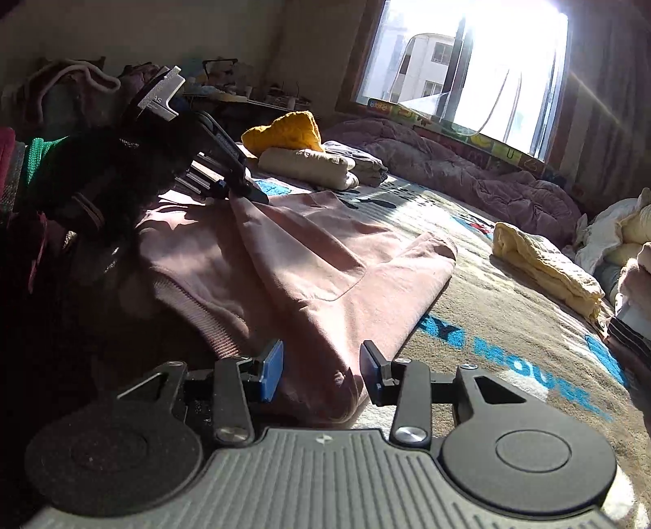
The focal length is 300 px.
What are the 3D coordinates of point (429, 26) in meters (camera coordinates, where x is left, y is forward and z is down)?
(-0.767, 1.482, -1.748)

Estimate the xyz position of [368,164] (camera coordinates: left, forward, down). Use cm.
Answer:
(-14.2, 83.6, -32.4)

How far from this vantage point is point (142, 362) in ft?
0.494

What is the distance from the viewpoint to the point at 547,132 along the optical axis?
1332 mm

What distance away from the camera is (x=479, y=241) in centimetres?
65.7

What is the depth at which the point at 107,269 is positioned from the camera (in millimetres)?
199

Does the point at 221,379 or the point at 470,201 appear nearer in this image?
the point at 221,379

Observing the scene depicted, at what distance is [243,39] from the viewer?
1.654 meters

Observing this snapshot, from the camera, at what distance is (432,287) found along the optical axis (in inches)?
11.30

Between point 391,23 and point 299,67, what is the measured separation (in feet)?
2.574

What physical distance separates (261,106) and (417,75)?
3.521ft

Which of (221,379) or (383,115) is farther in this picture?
(383,115)

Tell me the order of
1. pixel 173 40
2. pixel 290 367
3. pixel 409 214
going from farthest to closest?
pixel 173 40 > pixel 409 214 > pixel 290 367

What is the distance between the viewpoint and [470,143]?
155.0 cm

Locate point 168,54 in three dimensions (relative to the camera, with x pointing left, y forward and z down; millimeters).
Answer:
(912, 1298, -1335)

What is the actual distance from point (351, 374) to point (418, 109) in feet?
6.582

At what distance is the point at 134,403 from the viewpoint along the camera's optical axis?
0.060 meters

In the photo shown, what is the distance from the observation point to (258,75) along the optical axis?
193.4cm

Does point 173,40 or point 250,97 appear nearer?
point 173,40

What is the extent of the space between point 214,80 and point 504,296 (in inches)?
79.37

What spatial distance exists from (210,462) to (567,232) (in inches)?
64.96

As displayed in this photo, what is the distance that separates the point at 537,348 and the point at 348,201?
16.59 inches

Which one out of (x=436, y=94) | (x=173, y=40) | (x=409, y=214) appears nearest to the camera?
(x=409, y=214)
